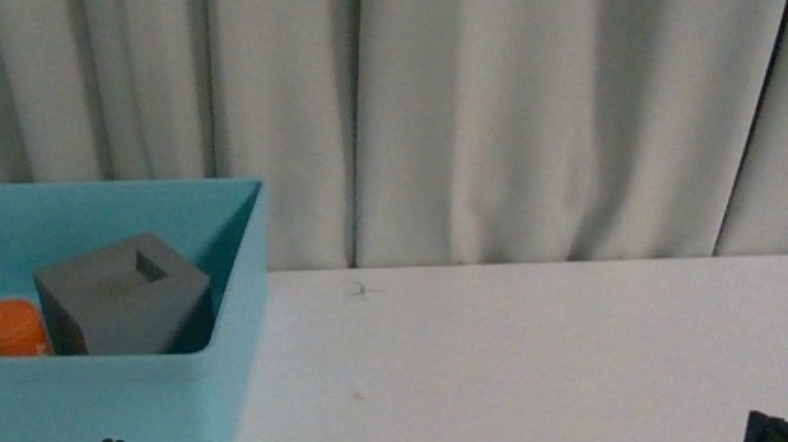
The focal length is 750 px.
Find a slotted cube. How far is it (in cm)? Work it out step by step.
Pixel: (131, 297)
Opposite edges: (41, 305), (208, 287)
Size in the image = sqrt((208 - 41)**2 + (305 - 287)**2) = 168 px
Real size ~ 11.4 cm
Distance from the camera = focal length * real size / size in the image = 750 * 11.4 / 168 = 50.9 cm
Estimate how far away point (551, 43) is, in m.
0.57
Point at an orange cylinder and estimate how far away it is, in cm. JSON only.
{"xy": [2, 327], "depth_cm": 46.2}
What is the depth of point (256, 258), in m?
0.55
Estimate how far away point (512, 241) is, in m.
0.67
